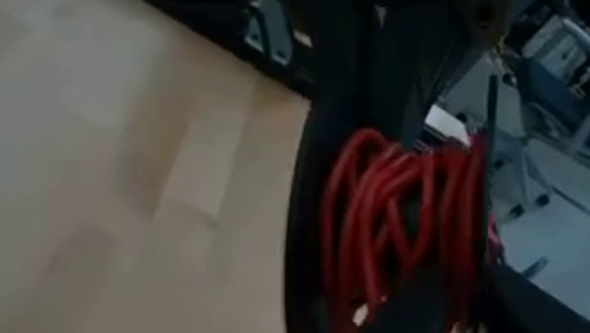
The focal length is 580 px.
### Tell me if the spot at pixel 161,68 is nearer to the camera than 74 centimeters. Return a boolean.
true

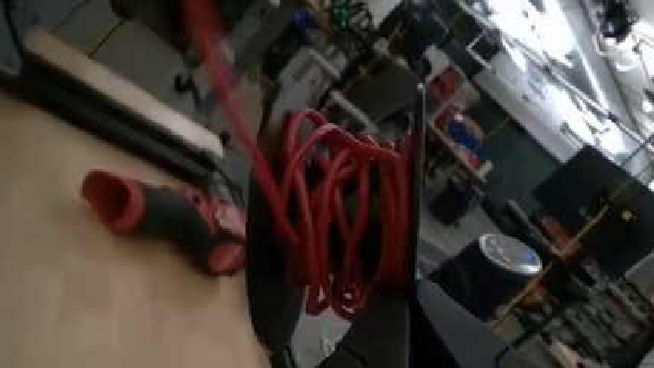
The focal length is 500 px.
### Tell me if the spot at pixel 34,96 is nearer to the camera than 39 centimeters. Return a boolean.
false

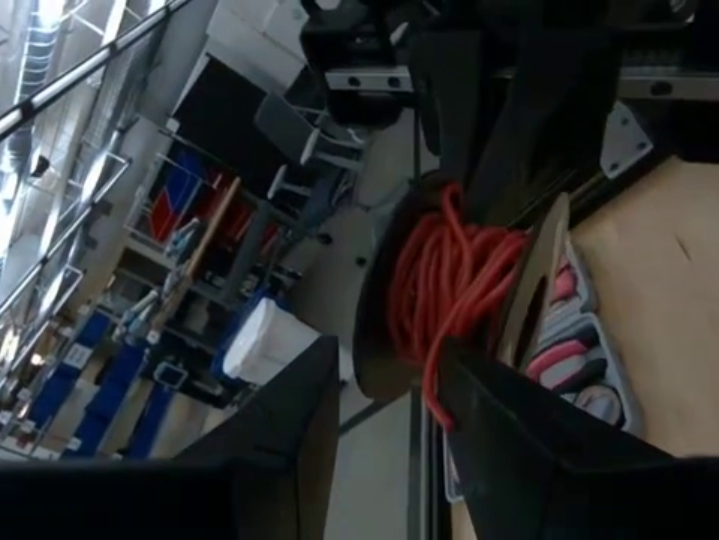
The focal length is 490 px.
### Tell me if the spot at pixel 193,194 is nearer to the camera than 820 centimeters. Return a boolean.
true

